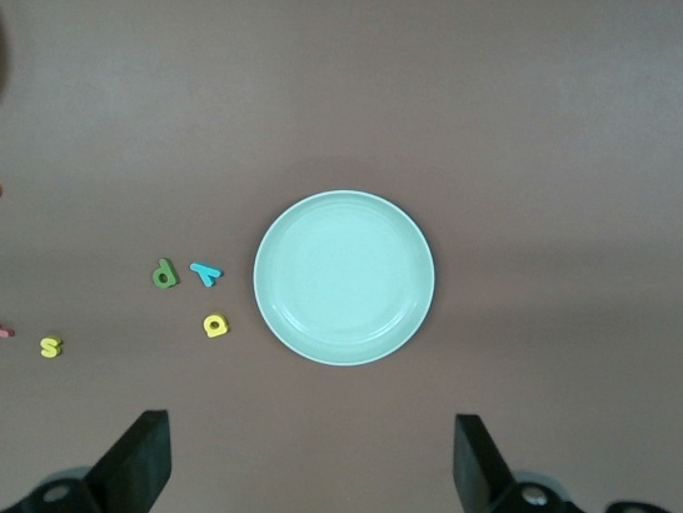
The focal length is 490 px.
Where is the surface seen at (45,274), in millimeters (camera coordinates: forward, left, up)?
(570, 348, -21)

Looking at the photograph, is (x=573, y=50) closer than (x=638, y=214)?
Yes

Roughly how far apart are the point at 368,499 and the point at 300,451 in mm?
109

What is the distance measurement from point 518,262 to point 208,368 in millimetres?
386

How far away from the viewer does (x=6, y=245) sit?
56.4cm

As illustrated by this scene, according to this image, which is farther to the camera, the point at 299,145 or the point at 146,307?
the point at 146,307

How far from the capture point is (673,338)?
0.56 meters

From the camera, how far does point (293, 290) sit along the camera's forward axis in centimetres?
55.8

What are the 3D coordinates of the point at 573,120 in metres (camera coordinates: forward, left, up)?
(0.513, -0.250, 0.146)

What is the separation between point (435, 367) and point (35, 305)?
0.48 metres

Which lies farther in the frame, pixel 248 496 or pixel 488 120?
pixel 248 496

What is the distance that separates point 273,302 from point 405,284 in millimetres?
152

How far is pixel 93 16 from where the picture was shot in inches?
20.01

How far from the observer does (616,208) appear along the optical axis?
20.88 inches

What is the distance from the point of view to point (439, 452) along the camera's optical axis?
59.9cm

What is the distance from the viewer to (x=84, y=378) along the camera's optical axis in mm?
596

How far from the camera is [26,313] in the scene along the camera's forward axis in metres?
0.58

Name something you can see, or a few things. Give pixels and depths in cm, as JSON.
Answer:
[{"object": "green plate", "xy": [344, 275], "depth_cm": 55.3}]
